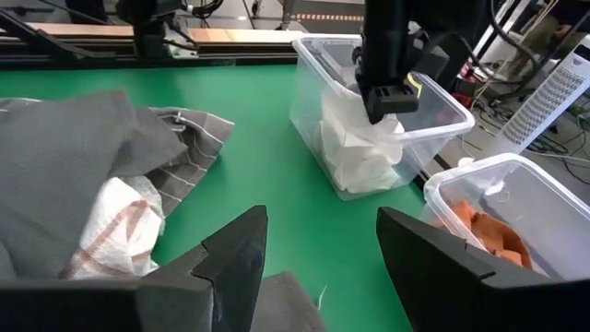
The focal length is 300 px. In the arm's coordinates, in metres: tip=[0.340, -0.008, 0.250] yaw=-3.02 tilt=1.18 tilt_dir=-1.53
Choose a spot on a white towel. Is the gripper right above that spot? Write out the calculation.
White towel: pixel (120, 235)
Spot straight below the gripper: below the image
Error right in the image ≈ -0.129 m
Error up in the image ≈ 0.067 m
Image right, in the arm's axes = (cos(yaw), sin(yaw)) = (cos(-3.02), sin(-3.02)) = (-0.993, -0.121)
Image up, in the arm's axes = (-sin(yaw), cos(yaw)) = (0.121, -0.993)
Move = error right · image right + error up · image up = -0.129 · (-0.993, -0.121) + 0.067 · (0.121, -0.993) = (0.136, -0.051) m
New position = tip + move = (0.340, -0.008) + (0.136, -0.051) = (0.476, -0.059) m
Length of the move = √(0.136² + (-0.051)²) = 0.145 m
Lined up (within 0.02 m)? 0.145 ≥ 0.02, so no
